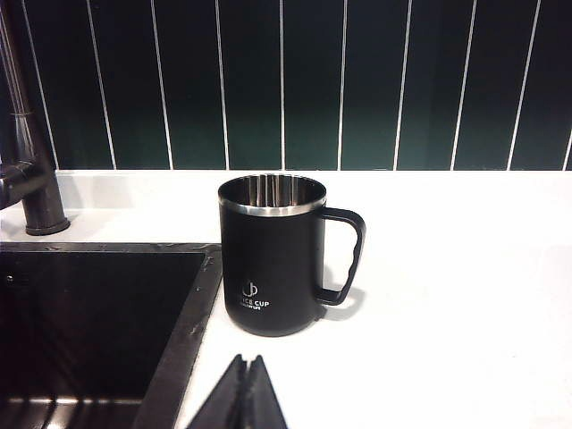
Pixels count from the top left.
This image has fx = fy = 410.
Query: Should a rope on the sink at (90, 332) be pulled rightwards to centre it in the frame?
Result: yes
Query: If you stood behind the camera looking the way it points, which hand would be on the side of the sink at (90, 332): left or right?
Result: left
